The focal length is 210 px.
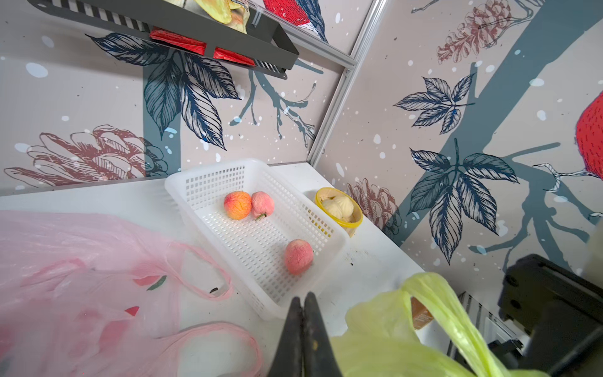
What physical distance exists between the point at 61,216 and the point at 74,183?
206 mm

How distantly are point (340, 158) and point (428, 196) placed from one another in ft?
1.206

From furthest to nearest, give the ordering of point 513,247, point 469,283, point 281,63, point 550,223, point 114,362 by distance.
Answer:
point 469,283, point 513,247, point 550,223, point 281,63, point 114,362

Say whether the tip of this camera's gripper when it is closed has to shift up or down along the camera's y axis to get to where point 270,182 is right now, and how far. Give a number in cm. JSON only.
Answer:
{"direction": "up", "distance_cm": 5.7}

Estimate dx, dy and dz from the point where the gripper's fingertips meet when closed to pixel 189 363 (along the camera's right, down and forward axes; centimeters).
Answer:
(-15.8, 18.9, 20.6)

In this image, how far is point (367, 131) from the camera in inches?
32.75

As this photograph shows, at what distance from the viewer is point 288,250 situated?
464mm

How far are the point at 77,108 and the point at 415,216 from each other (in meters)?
0.954

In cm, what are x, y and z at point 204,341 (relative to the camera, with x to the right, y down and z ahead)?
(-14.8, 22.7, 32.7)

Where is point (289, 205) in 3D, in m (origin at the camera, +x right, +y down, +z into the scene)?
(-0.029, 0.054, 0.564)

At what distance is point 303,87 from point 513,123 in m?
0.626

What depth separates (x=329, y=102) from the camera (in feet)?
3.025

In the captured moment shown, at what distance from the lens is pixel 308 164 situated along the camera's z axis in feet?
3.173

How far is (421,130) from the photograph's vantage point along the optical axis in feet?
2.312

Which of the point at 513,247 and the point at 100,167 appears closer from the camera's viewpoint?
the point at 100,167

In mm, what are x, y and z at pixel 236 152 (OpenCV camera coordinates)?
(-224, -105, 742)

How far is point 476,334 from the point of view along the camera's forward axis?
0.112 metres

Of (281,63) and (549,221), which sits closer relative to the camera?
(281,63)

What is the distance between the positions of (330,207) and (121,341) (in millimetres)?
496

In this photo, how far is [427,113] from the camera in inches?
26.98

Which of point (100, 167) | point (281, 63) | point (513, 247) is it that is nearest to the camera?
point (281, 63)

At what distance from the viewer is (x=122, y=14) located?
0.900ft

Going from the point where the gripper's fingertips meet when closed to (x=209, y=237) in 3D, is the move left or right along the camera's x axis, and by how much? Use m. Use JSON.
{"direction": "left", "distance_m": 0.151}

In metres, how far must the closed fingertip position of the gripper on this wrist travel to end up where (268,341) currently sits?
0.337

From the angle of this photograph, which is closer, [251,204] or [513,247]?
[251,204]

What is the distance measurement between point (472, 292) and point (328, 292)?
20.72 inches

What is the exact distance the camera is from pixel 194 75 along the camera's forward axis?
20.95 inches
